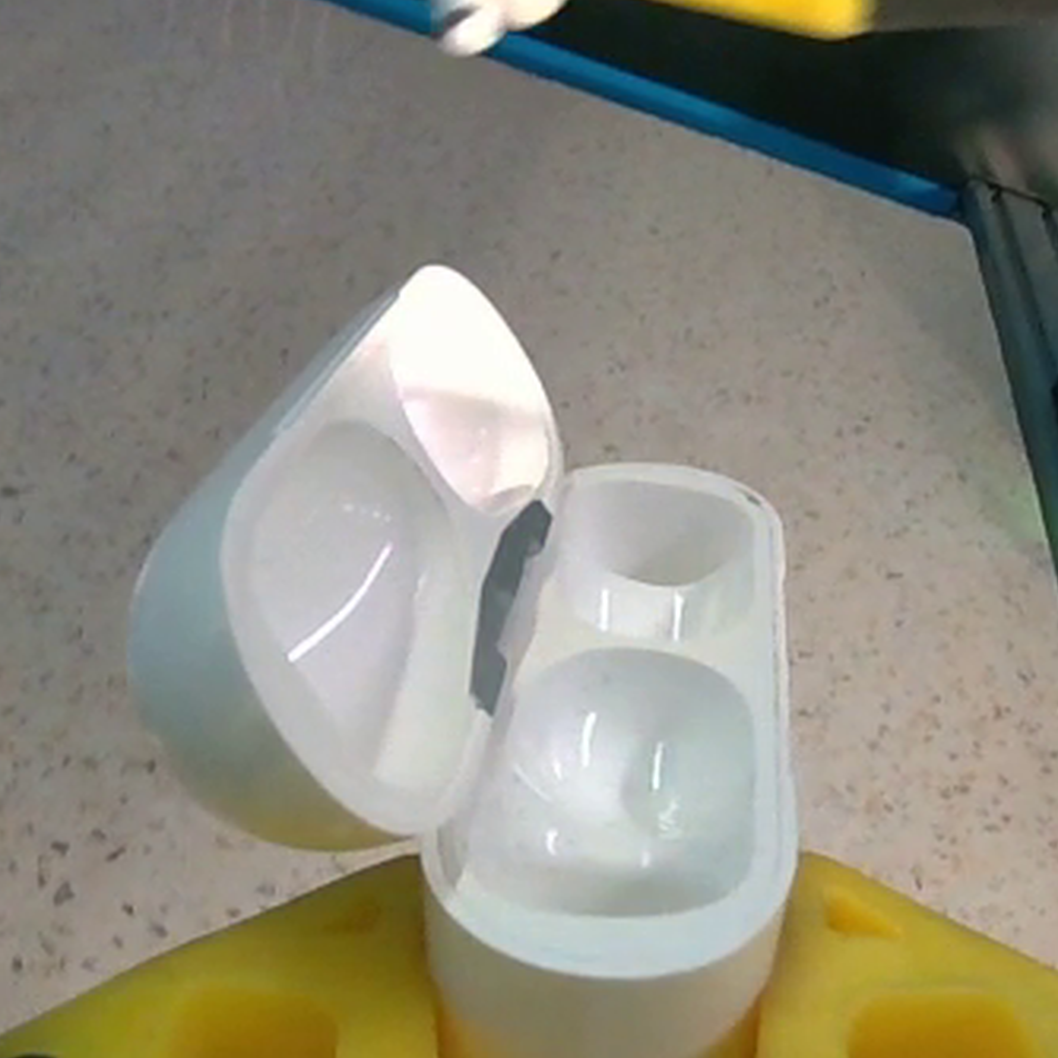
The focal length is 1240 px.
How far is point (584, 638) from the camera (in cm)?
8.1
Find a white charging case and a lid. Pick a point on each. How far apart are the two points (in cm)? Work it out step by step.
White charging case: at (369, 654), depth ≈ 6.9 cm
Lid: at (312, 590), depth ≈ 6.7 cm
Gap across the image ≈ 0.5 cm
Depth gap = 6.9 − 6.7 = 0.2 cm
Distance = √(gap across the image² + depth gap²) = √(0.5² + 0.2²) = 0.5 cm
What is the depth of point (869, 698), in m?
0.326
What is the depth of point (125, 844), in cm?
23.3
